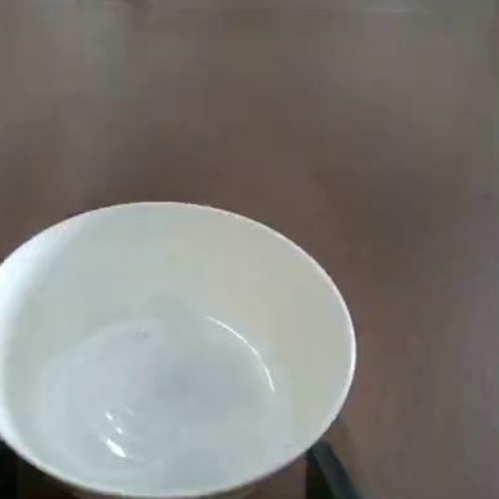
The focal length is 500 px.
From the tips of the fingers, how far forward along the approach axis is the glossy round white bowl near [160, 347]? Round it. The axial distance from the jaws to the glossy round white bowl near [160, 347] is 4 centimetres.
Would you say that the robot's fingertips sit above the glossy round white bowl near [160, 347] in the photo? Nope.
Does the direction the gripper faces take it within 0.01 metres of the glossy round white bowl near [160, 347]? nope
